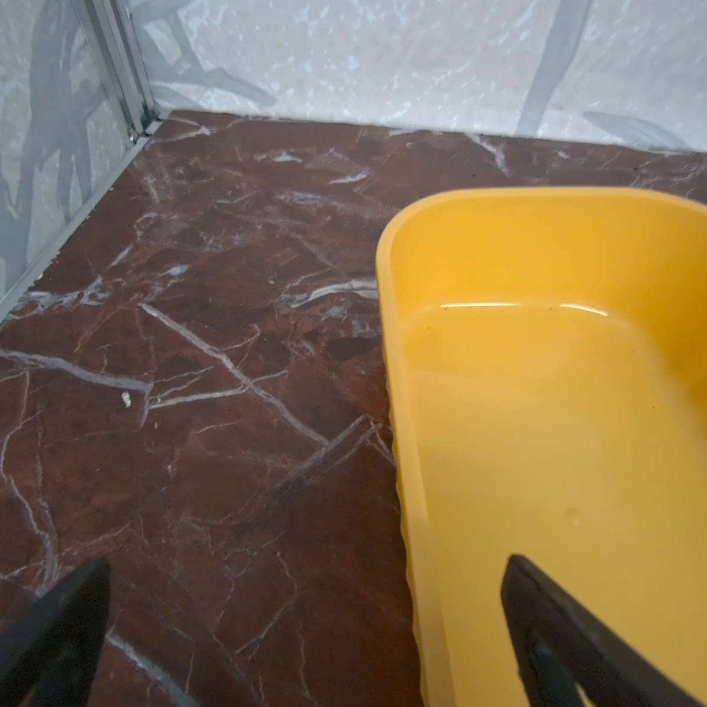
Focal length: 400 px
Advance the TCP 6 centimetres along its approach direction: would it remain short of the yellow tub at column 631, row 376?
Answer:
yes
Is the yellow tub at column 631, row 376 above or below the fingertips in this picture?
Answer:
above
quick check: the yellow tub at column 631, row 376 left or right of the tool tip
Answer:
right
